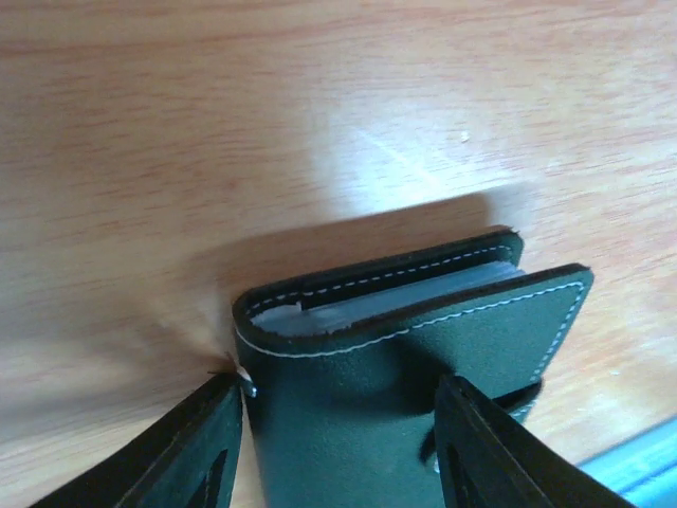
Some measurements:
The distance separating the surface at 113,323 and the surface at 260,139 is roughly 43 mm.
In camera coordinates, the surface at 134,478 has a depth of 53 mm.
As far as I can tell, the surface at 326,178 is 75 mm from the camera.
The distance from the camera to the surface at 113,323 is 75 mm.
Between the surface at 312,255 and the surface at 326,178, the distance is 17 mm.
